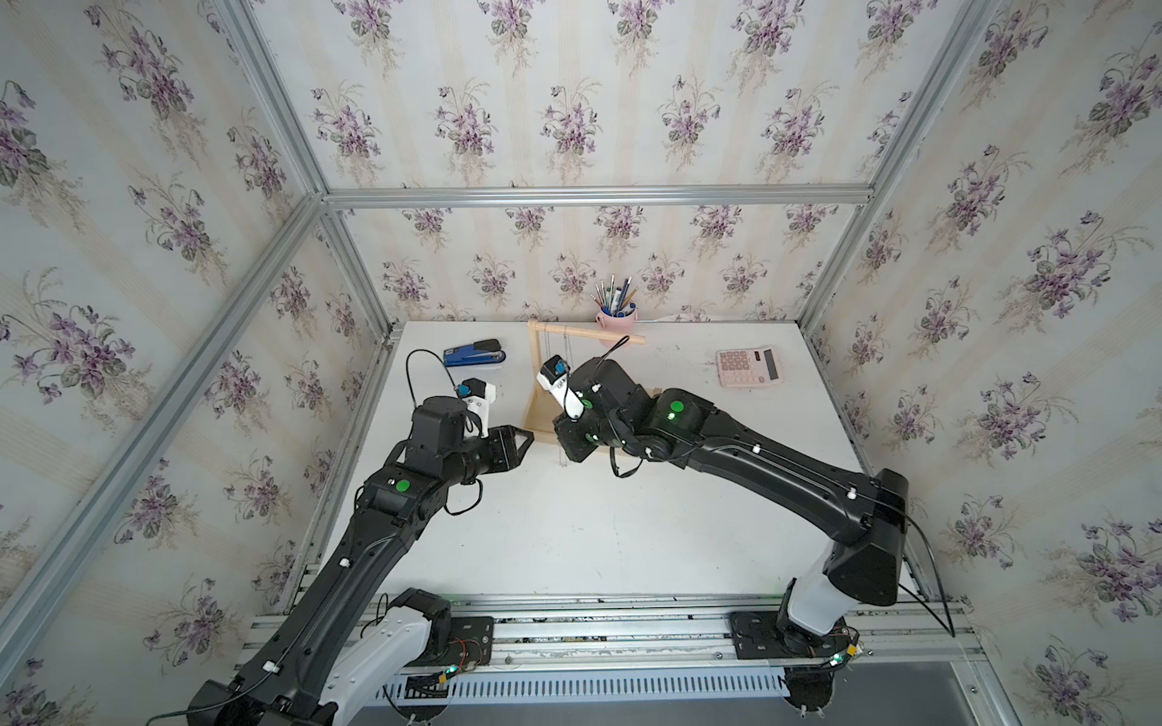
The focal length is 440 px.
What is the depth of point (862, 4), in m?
0.750
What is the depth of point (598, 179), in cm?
97.0
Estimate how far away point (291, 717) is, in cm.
37.8
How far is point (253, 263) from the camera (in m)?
0.773
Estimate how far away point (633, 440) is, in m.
0.519
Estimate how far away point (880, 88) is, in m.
0.837
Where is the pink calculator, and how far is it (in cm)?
(738, 368), 111.6 cm
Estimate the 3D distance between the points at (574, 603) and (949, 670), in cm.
63.1
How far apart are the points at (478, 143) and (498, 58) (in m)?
0.159
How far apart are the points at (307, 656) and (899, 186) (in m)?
1.234
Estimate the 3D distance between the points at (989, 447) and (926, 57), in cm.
69.5
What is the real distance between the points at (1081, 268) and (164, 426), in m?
1.240
